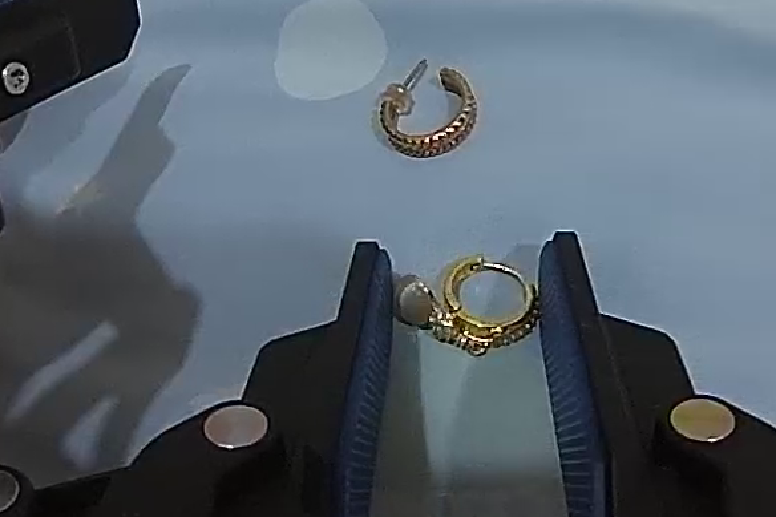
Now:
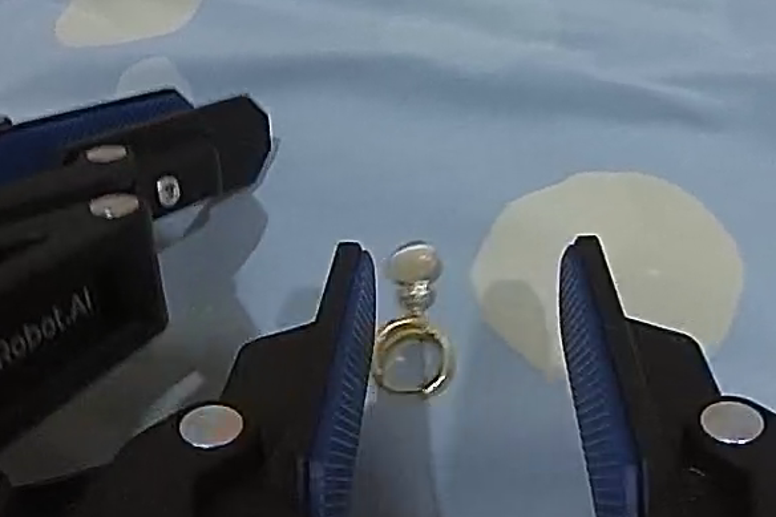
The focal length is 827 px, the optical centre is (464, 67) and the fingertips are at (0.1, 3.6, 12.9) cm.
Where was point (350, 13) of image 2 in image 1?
out of view
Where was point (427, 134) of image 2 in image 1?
[714, 103]
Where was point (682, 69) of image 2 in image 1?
out of view
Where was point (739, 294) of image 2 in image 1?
out of view
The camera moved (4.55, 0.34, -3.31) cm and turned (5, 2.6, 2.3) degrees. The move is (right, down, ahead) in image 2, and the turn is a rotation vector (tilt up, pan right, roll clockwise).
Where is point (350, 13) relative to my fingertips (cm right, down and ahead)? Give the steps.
Match in image 1: out of view, so can't triangulate
Estimated depth ≈ 20.7 cm
Right of the camera = (x − centre x) × depth / focal length = (350 − 464) × 20.7 / 827 = -2.9 cm
Down from the camera = (y − centre y) × depth / focal length = (13 − 67) × 20.7 / 827 = -1.4 cm
Offset = (right, down, depth) − fingertips = (-2.9, -1.4, 20.7) − (0.1, 3.6, 12.9) = (-3.0, -5.0, 7.8) cm
Between the fingers? no
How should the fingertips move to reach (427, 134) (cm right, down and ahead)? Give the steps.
Match in image 1: (714, 103)
Lens distortion: small
Corrected for the turn = (714, 103) rotated by (-5, -2.6, -2.3) degrees = (678, 166)
Parallax in x = 678 − 427 = 251 px
Pixels from centre = 678 − 464 = 214 px
Depth = (focal length × move right − pixels from centre × move ahead) / parallax = (827 × 4.55 − 214 × (-3.31)) / 251 = (3762.85 − (-708.34)) / 251 = 4471.19 / 251 = 17.8 cm
Right of the camera = (x − centre x) × depth / focal length = (427 − 464) × 17.8 / 827 = -0.8 cm
Down from the camera = (y − centre y) × depth / focal length = (134 − 67) × 17.8 / 827 = 1.4 cm
Offset = (right, down, depth) − fingertips = (-0.8, 1.4, 17.8) − (0.1, 3.6, 12.9) = (-0.9, -2.2, 4.9) cm
Between the fingers? no
